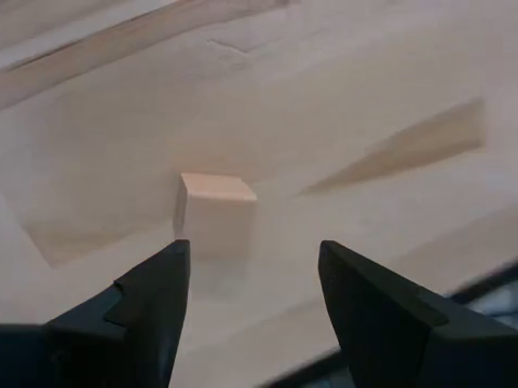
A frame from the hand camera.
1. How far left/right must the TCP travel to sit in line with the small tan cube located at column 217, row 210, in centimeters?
left: 1.5 centimeters
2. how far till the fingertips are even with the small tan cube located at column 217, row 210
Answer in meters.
about 0.035 meters
